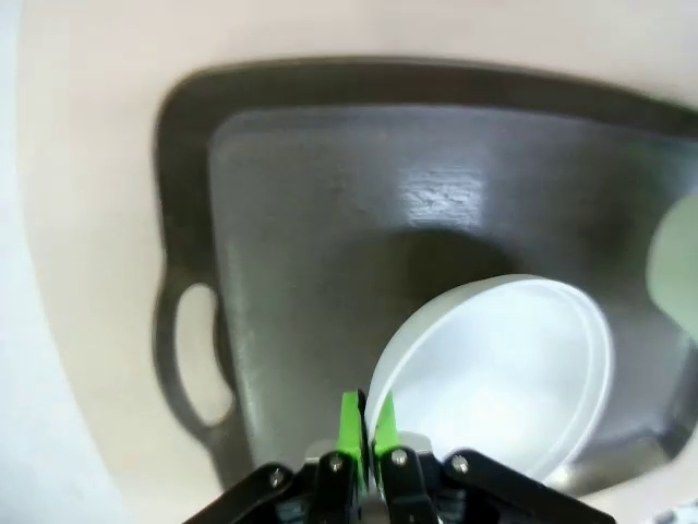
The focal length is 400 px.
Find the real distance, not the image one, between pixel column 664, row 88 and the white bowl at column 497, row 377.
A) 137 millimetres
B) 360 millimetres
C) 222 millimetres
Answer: C) 222 millimetres
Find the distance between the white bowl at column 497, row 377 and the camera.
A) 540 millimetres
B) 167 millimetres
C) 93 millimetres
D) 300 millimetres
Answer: B) 167 millimetres
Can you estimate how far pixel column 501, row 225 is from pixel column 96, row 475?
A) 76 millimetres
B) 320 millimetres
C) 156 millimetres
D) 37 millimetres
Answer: B) 320 millimetres
